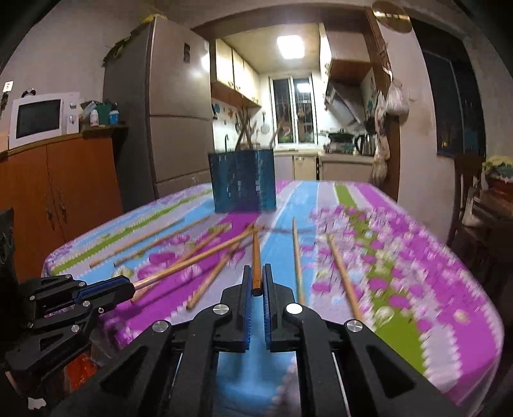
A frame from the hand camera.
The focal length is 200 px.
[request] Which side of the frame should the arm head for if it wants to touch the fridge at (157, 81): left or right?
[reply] Left
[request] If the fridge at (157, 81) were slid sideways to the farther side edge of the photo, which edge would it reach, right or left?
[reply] Right
